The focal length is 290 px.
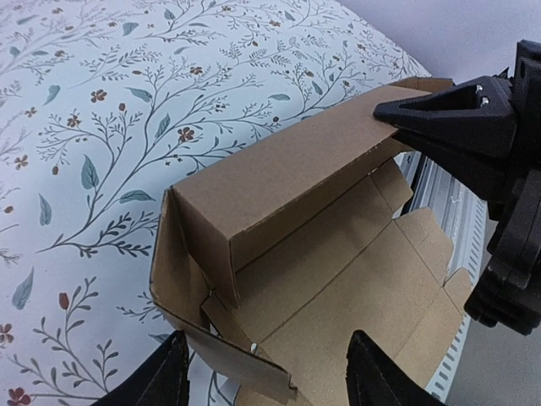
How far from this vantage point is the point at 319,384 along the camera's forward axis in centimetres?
17.6

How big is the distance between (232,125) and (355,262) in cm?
16.3

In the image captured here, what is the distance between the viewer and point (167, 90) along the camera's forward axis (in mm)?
253

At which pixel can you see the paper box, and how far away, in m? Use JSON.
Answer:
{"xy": [296, 194], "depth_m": 0.107}

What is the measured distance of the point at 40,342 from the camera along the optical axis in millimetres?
131

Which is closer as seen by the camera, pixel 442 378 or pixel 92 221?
pixel 92 221

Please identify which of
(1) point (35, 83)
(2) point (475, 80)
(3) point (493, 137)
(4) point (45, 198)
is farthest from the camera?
(1) point (35, 83)

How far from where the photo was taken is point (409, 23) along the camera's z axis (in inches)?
20.03

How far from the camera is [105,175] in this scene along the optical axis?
0.648 feet

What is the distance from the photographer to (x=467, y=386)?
0.706 ft

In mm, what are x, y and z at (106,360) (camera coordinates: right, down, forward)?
(-103, 103, 144)

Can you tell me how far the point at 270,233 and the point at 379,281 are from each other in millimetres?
105

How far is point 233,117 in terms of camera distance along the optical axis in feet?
0.867

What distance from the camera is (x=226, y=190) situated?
0.114m

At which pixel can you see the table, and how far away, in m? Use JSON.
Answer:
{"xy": [101, 127], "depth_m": 0.213}

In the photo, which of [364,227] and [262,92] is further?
[262,92]

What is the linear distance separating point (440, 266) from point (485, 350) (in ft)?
0.458

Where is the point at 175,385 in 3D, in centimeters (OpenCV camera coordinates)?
(-3.0, 6.1, 7.8)

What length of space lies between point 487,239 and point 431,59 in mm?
442
